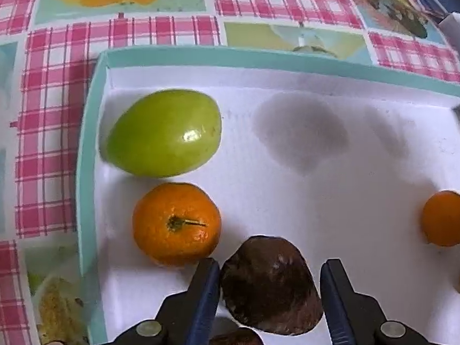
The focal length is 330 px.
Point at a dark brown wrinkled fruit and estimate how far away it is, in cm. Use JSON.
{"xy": [268, 288], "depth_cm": 10.5}
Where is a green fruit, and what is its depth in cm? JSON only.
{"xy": [170, 131], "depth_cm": 12.4}
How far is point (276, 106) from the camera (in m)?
0.185
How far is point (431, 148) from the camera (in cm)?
22.2
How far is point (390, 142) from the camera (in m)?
0.208
